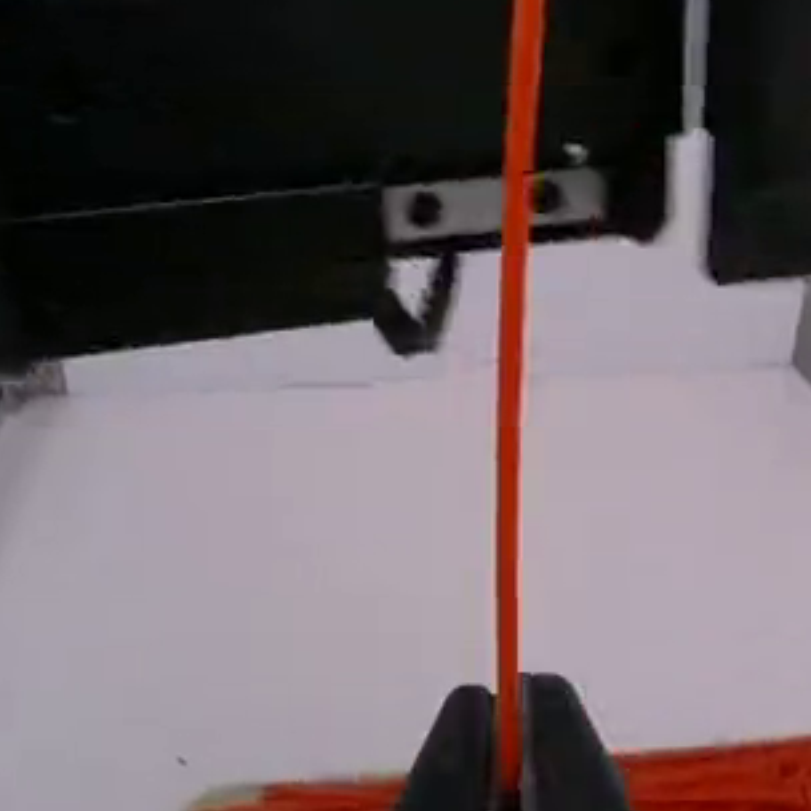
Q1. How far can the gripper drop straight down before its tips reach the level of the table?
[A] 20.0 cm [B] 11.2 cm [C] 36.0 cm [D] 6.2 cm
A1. C

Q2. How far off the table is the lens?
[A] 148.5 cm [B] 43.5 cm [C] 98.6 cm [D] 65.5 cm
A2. B

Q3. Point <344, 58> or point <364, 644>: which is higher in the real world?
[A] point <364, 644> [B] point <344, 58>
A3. B

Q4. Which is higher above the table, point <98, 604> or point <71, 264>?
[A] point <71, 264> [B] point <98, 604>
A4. A

